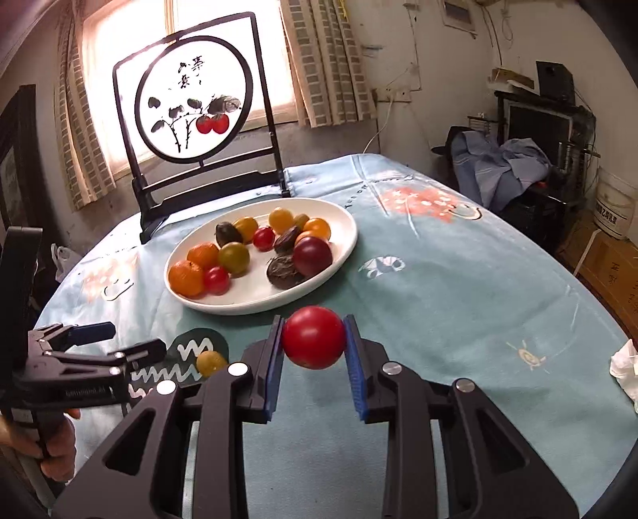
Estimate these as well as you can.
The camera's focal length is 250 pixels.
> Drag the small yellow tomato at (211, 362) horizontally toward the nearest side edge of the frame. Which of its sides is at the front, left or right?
left
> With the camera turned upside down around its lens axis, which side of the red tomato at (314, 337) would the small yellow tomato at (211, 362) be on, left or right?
right
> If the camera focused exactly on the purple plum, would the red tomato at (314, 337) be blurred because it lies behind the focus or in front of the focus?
in front of the focus
